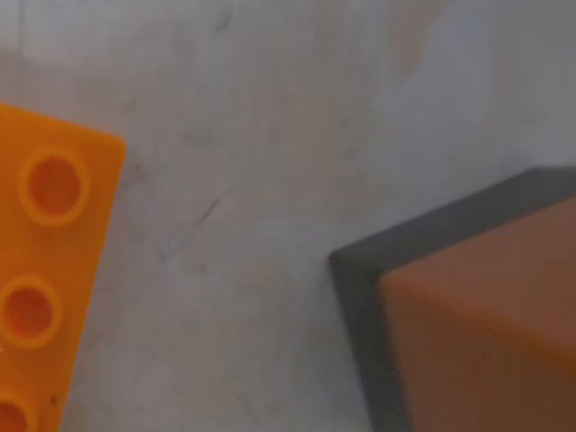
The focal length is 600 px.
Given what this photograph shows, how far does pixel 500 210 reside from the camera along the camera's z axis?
3.73 inches

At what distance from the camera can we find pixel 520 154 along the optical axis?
10.8 cm

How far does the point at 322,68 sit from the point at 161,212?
29 millimetres

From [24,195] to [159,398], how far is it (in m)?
0.040

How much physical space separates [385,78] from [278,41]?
0.016m

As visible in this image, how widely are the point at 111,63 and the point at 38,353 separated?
0.041 metres

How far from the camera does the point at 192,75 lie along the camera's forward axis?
0.094 metres

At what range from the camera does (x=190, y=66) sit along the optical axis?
9.4 cm

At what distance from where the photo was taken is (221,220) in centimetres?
9.7

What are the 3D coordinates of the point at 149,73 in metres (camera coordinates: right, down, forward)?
(-0.020, -0.019, 0.093)

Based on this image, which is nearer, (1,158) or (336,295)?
(1,158)

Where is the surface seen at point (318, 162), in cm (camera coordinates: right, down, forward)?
(0.3, -0.7, 10.0)

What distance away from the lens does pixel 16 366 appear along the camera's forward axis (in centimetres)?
8.0

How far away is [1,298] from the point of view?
0.252 feet

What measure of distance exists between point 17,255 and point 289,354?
46 mm

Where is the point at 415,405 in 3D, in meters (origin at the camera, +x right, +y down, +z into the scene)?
(0.016, 0.024, 0.087)

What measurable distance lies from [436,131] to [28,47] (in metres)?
0.060

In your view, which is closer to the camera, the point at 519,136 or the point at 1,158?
the point at 1,158

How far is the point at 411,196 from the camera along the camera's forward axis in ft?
0.342

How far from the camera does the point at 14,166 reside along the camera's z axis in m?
0.079
